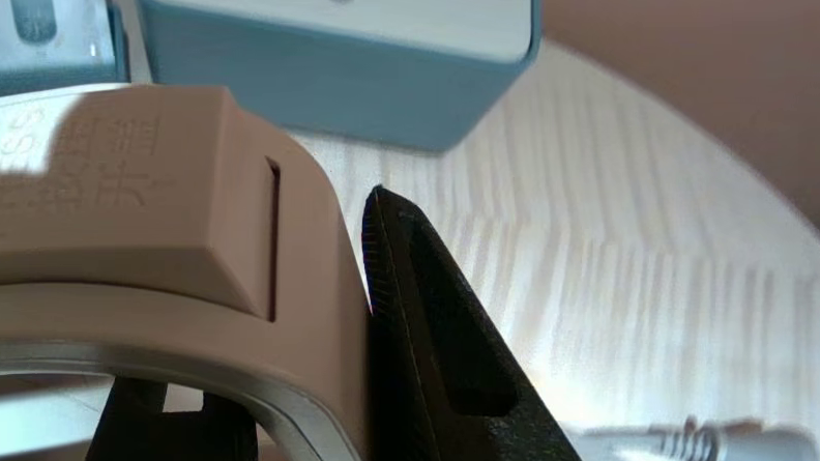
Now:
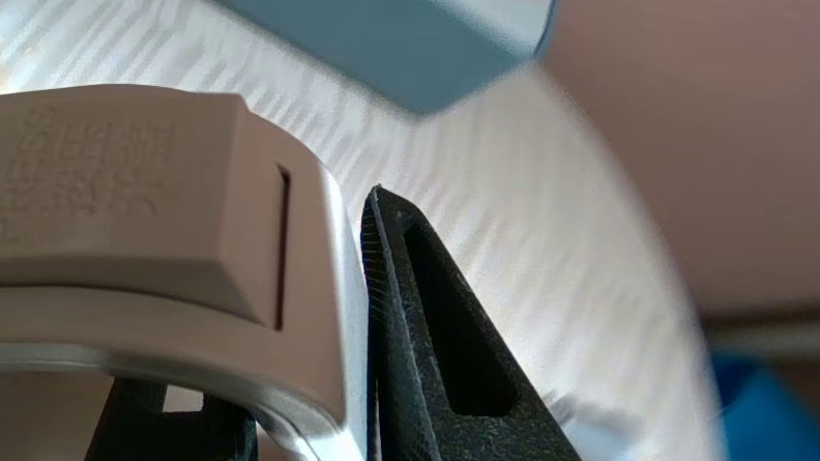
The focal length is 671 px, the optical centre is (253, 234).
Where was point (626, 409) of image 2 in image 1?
[798, 417]
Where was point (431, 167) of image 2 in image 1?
[470, 203]
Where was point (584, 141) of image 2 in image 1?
[646, 112]
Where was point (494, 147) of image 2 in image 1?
[538, 157]
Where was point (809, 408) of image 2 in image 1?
out of view
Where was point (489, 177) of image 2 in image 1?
[541, 192]
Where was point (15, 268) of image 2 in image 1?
on the gripper
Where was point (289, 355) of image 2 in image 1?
on the gripper
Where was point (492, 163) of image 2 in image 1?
[540, 175]
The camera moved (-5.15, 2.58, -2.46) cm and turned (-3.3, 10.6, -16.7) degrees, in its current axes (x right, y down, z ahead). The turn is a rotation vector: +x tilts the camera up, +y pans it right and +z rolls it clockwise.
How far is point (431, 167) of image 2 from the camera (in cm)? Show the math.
In image 1: (470, 203)
Lens distortion: small
Without the rotation = (470, 203) rotated by (3.3, -10.6, 16.7) degrees = (346, 210)
Shift in x = 346 - 431 = -85 px
Pixels from centre = 346 - 253 = 93 px
Depth = (focal length · move right - pixels from centre · move ahead) / shift = (671 · (-5.15) - 93 · (-2.46)) / (-85) = (-3455.65 - (-228.78)) / (-85) = -3226.87 / (-85) = 38.0 cm
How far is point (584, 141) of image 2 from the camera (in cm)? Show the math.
In image 1: (646, 112)
Lens distortion: small
Without the rotation = (646, 112) rotated by (3.3, -10.6, 16.7) degrees = (519, 177)
Shift in x = 519 - 584 = -65 px
Pixels from centre = 519 - 253 = 266 px
Depth = (focal length · move right - pixels from centre · move ahead) / shift = (671 · (-5.15) - 266 · (-2.46)) / (-65) = (-3455.65 - (-654.36)) / (-65) = -2801.29 / (-65) = 43.1 cm
